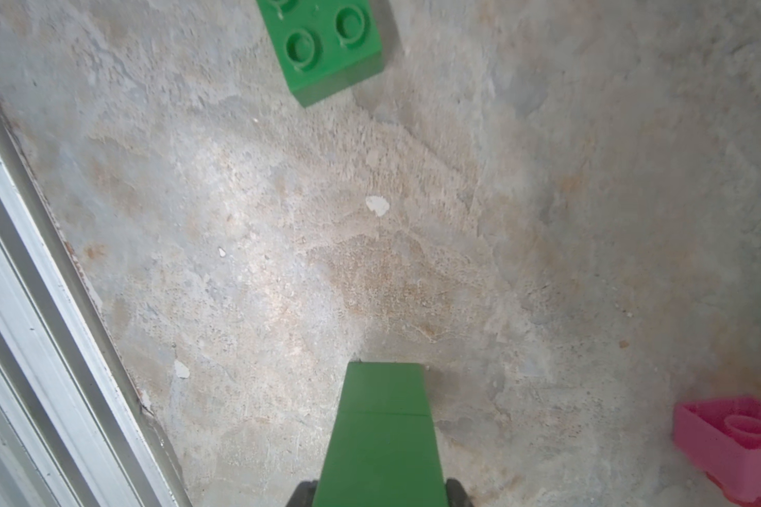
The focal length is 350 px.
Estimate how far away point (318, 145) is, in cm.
13.4
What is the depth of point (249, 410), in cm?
16.1
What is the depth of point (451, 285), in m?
0.145
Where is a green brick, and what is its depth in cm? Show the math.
Position in the image: (316, 12)
Edges: (272, 42), (369, 7)
Apparent size = sqrt((369 - 272)**2 + (42 - 7)**2) = 103 px
Actual size ~ 3.2 cm
Depth = focal length * actual size / apparent size = 350 * 3.2 / 103 = 10.9 cm
